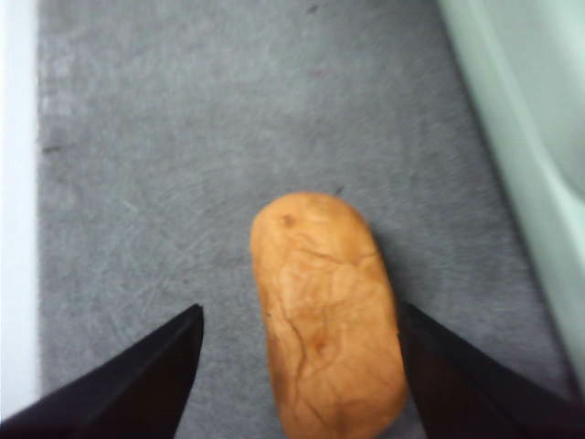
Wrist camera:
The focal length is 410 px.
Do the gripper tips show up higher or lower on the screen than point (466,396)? Higher.
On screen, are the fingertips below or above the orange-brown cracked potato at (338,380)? Above.
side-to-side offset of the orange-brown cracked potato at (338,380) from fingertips 1.1 cm to the right.
